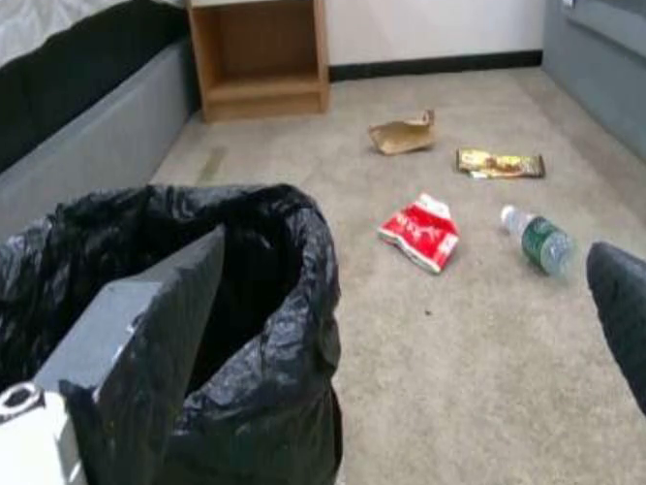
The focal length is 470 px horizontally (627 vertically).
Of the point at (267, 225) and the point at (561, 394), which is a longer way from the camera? The point at (561, 394).
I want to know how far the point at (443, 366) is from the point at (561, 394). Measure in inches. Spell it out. Six inches.
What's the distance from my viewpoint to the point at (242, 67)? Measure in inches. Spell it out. Seventy-one inches.
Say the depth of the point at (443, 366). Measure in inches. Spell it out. Twenty-six inches.
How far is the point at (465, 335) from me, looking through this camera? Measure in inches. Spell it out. Twenty-eight inches.
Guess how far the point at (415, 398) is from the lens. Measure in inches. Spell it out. Twenty-four inches.
